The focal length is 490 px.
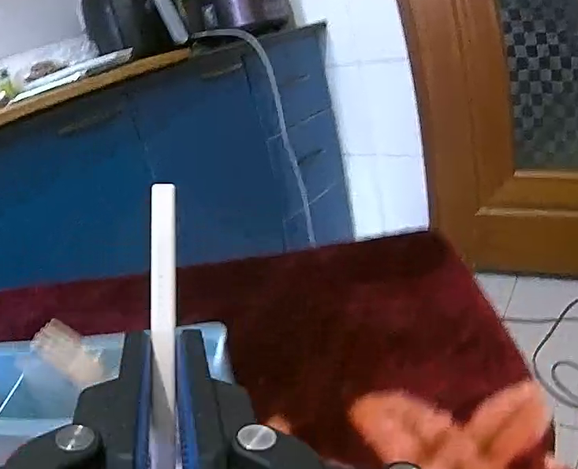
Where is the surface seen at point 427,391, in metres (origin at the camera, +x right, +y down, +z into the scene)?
(0.096, 0.101, 0.301)

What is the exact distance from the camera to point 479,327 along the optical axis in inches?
13.68

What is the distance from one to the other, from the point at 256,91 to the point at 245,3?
0.298 m

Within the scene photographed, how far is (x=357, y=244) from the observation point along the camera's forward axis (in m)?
0.504

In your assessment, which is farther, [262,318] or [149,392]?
[262,318]

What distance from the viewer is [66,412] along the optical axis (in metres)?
0.244

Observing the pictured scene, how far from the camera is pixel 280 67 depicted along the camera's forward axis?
1296mm

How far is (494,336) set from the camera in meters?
0.334

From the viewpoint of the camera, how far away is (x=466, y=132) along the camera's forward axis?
1265 millimetres

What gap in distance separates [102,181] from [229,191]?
1.195 feet

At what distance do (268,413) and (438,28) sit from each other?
115.3 centimetres

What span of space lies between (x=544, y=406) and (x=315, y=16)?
140.9 centimetres

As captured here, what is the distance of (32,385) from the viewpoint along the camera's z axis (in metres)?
0.241

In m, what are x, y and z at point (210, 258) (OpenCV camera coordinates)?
(-0.186, 0.057, 1.147)

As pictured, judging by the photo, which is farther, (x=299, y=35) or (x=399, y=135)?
(x=399, y=135)

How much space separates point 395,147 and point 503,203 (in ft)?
1.301

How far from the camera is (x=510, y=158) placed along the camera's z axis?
1.236 m

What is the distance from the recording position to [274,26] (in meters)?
1.356

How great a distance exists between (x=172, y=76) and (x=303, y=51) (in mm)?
536

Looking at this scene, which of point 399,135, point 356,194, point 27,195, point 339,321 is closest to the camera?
point 339,321

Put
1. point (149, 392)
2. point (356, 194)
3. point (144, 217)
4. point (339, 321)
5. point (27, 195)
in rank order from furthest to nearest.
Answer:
point (356, 194) → point (144, 217) → point (27, 195) → point (339, 321) → point (149, 392)

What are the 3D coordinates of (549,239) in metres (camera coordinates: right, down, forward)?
(0.765, 0.018, 1.257)
